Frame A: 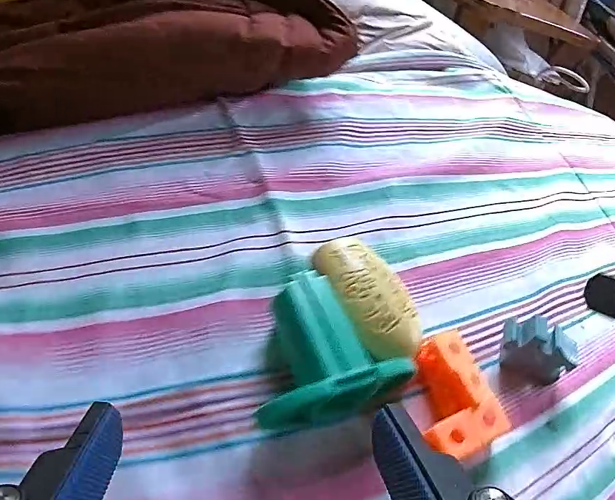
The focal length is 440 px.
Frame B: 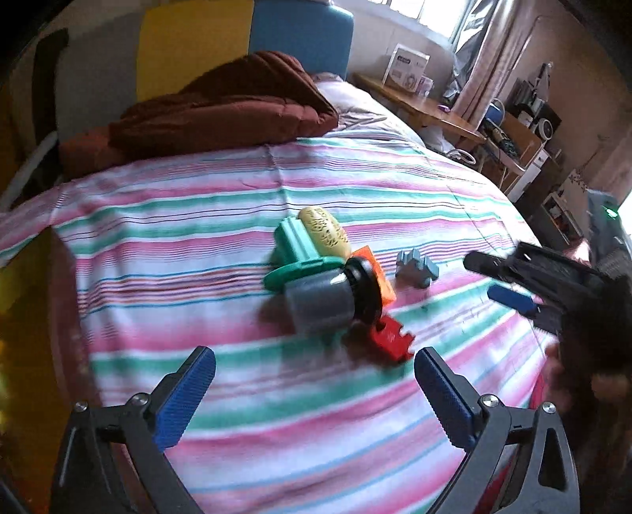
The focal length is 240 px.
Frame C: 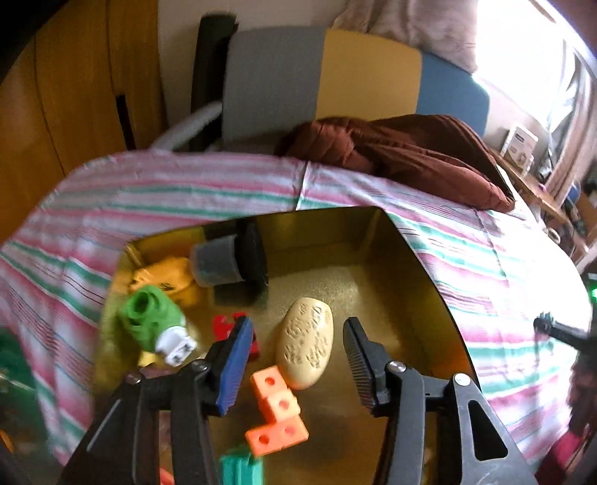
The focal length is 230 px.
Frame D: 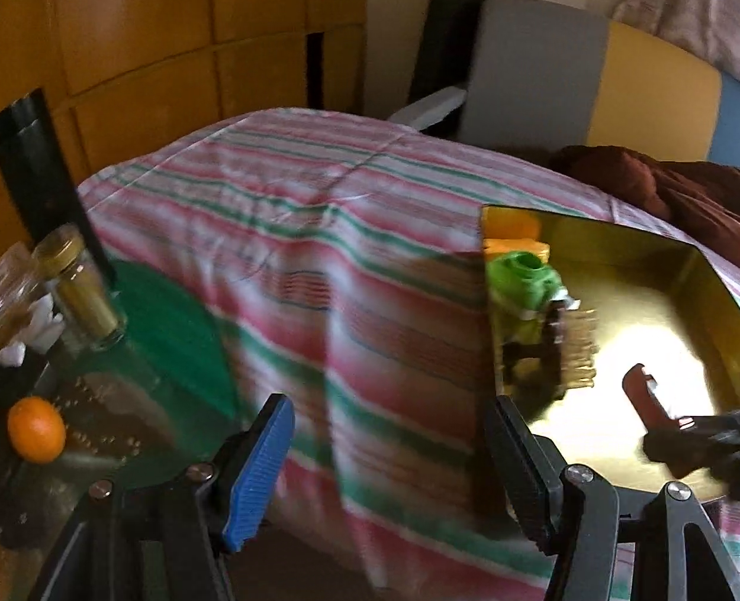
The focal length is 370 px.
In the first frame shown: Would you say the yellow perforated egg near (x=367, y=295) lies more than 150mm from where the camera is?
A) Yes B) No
A)
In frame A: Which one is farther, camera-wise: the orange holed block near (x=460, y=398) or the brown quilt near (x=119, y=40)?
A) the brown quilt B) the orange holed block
A)
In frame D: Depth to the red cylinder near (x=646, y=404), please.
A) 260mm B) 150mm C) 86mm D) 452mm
B)
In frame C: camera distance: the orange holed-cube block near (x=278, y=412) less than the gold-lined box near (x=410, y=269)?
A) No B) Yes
B)
